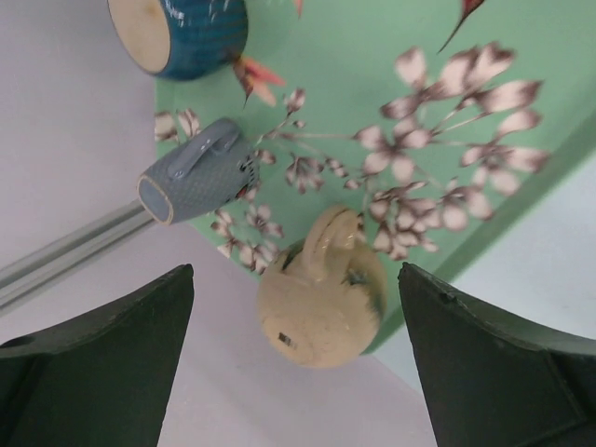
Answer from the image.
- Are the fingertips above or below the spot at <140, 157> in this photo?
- Below
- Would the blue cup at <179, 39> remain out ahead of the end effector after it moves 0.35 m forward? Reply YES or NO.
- NO
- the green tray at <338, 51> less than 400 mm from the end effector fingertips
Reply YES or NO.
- YES
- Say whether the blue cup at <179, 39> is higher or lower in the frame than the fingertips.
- Higher
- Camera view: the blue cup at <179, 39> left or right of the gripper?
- Left
